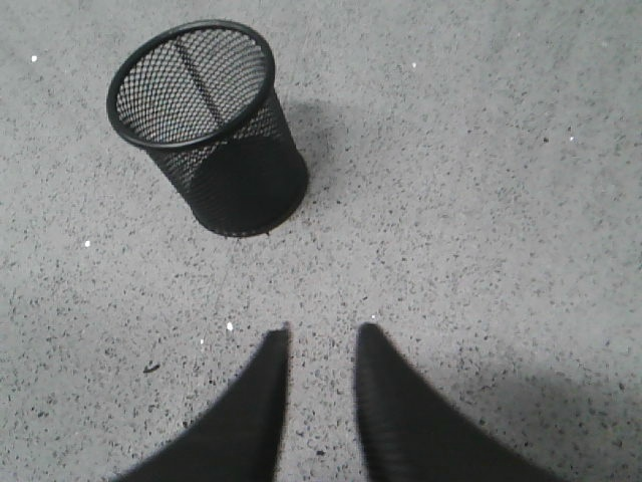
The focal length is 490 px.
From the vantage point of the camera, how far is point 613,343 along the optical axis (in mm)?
242

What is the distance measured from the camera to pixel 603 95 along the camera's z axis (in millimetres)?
315

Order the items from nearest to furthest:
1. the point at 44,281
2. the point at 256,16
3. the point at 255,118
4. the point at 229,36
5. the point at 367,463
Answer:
the point at 367,463
the point at 255,118
the point at 229,36
the point at 44,281
the point at 256,16

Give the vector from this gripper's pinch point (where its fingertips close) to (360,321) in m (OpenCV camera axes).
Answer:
(0.019, 0.018, 0.152)

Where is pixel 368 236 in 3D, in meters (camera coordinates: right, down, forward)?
(0.026, 0.004, 0.295)

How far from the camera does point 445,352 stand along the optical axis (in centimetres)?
25.3

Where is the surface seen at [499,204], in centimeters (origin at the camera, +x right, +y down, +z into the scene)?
(10.2, -1.5, 29.0)

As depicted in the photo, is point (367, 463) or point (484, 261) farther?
point (484, 261)

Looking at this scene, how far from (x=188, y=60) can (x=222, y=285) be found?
5.20 inches

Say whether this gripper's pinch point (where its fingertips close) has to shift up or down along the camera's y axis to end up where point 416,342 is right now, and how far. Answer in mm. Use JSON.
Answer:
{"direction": "down", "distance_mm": 27}

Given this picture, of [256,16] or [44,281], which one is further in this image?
[256,16]

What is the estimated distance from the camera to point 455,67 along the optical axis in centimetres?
34.9

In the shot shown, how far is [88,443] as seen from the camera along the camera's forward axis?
0.262m

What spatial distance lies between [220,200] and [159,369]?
10.0 centimetres

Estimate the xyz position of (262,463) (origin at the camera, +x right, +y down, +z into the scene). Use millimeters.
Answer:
(-8, 30, 64)

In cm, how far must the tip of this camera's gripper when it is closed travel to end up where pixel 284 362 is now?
2.5

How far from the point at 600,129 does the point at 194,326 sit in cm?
27.2

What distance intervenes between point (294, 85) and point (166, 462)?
33.5 cm

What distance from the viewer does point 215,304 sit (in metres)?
0.290

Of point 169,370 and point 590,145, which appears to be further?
point 590,145

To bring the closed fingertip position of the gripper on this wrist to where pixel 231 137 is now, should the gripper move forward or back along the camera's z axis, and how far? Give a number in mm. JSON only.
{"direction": "forward", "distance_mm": 114}

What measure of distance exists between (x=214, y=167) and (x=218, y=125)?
92 mm

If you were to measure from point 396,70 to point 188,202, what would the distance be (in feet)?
0.586

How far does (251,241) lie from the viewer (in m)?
0.308

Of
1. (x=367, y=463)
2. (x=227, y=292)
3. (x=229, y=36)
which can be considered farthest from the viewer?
(x=227, y=292)

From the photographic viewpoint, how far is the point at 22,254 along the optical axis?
33.4cm

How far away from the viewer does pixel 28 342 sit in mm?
299
